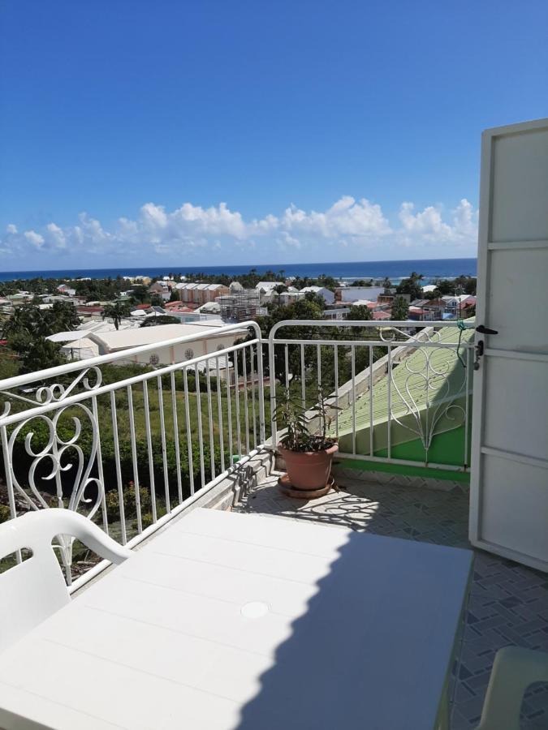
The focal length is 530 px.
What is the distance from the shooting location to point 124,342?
114 feet

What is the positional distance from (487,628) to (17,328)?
37.1 m

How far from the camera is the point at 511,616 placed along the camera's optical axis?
2.42 metres

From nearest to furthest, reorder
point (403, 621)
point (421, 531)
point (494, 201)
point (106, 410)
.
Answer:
point (403, 621) → point (494, 201) → point (421, 531) → point (106, 410)

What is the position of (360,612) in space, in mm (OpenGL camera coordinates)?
(201, -579, -1238)

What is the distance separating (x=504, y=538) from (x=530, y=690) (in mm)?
1017

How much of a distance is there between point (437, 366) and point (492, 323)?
1935 millimetres

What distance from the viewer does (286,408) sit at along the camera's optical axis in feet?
12.7

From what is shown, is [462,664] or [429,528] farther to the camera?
[429,528]

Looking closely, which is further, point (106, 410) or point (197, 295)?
point (197, 295)

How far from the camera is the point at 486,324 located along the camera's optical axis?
9.21ft

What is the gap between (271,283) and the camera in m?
55.4

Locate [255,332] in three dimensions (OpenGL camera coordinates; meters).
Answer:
(-0.14, 0.25, -4.11)

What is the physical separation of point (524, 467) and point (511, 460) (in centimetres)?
7

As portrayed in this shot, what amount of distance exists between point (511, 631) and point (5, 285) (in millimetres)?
60095

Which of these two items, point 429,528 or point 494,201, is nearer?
point 494,201

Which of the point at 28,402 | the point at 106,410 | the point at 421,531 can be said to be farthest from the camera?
the point at 106,410

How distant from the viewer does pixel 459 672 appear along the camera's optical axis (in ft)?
6.86

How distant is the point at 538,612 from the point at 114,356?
7.57 ft

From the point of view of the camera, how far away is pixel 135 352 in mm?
2629

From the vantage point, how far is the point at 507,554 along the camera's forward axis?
9.45ft

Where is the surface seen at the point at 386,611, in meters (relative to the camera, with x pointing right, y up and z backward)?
(0.26, -0.58, -1.24)

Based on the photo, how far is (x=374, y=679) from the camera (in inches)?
40.6
